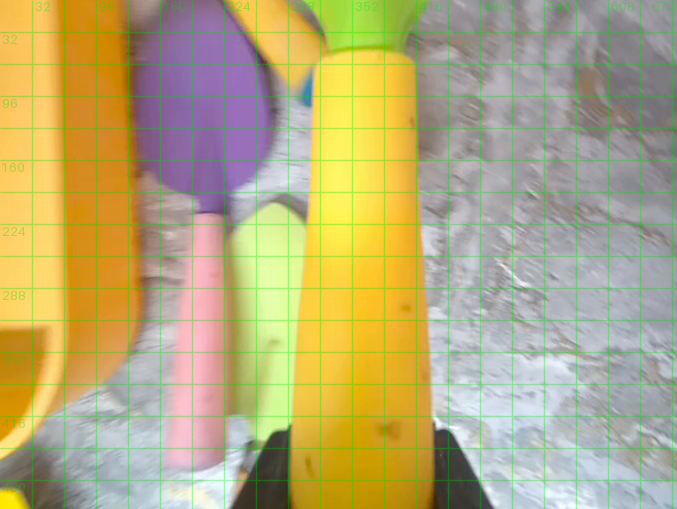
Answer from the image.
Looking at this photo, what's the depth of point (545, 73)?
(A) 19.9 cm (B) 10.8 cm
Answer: A
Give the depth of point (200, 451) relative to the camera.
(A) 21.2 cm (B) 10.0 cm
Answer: A
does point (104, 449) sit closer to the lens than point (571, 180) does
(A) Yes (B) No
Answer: B
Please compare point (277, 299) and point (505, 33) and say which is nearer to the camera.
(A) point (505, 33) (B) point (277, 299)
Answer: A
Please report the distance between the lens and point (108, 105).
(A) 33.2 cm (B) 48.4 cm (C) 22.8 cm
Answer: C
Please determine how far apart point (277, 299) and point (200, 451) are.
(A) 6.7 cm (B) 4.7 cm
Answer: A
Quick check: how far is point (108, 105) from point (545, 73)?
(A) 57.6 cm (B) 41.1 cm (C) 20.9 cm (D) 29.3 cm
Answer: C
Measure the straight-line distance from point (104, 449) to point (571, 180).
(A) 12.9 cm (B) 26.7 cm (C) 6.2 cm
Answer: B
